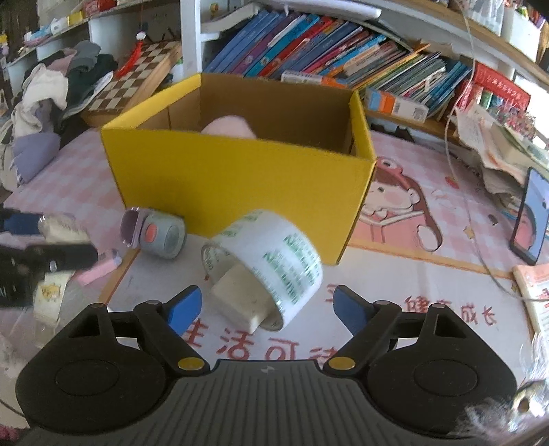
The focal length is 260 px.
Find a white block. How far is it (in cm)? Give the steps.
Position in the image: (240, 298)
Endpoints: (221, 278), (263, 321)
Size in the image = √((263 - 221)² + (321 - 278)²) = 60 px
Physical size ≈ 4.5 cm
Distance = focal length × physical size / size in the image = 260 × 4.5 / 60 = 19.5 cm
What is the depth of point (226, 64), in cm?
54.9
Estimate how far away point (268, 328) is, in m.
0.183
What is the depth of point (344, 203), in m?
0.188
